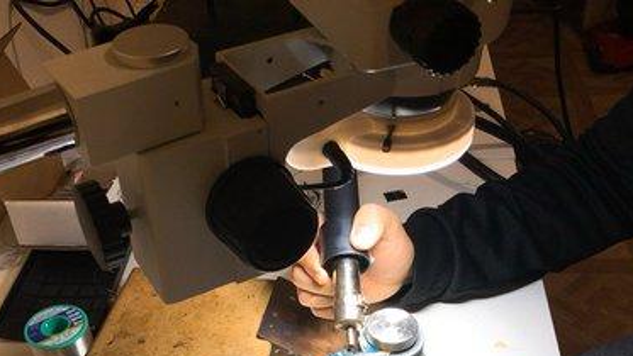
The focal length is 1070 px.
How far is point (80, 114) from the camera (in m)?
0.492
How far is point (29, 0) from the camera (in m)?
0.976
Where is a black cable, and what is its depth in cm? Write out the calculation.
Pixel: (559, 75)
Edge pixels: (554, 12), (569, 136)
Size in pixels = sqrt((569 - 554)**2 + (136 - 12)**2) = 125 px
Actual size ~ 15.1 cm
Depth = focal length * actual size / size in pixels = 1070 * 15.1 / 125 = 129.3 cm
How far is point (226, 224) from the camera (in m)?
0.510
